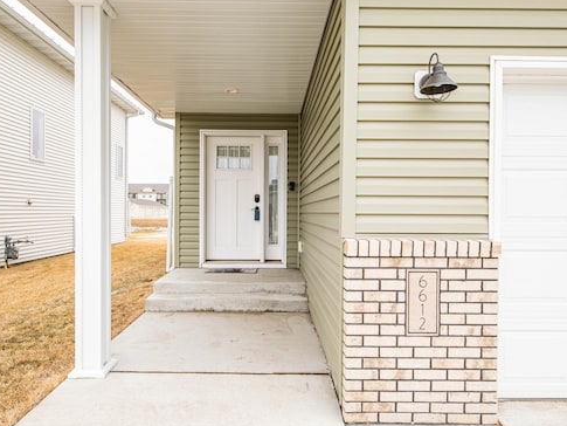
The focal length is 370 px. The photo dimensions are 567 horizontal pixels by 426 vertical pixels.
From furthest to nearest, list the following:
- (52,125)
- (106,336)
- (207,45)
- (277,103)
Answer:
(52,125)
(277,103)
(207,45)
(106,336)

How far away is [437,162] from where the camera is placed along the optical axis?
210 cm

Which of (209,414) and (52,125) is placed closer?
(209,414)

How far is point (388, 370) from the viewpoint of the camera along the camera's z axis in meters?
2.04

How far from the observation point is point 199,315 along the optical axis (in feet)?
12.6

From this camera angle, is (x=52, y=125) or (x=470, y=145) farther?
(x=52, y=125)

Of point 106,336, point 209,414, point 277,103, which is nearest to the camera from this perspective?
point 209,414

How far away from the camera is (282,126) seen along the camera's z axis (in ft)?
17.5

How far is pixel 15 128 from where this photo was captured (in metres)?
6.68

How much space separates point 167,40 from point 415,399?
9.89ft

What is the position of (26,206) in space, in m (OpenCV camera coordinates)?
(-5.23, -0.13, 7.05)

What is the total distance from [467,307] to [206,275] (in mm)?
3203

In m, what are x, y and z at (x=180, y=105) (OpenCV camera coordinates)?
(-1.40, -1.45, 4.85)

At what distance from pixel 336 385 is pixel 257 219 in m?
3.23

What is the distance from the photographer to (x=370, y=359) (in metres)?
2.03

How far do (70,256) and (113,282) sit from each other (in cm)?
352

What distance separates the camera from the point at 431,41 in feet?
6.84

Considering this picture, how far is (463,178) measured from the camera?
6.95 ft

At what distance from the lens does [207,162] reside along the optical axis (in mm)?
5266

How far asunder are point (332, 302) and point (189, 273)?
277cm

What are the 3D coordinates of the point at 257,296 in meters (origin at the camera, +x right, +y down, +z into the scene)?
(-0.29, 0.92, 4.10)

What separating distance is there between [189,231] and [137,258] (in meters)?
3.42

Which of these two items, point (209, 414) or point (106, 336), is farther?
point (106, 336)
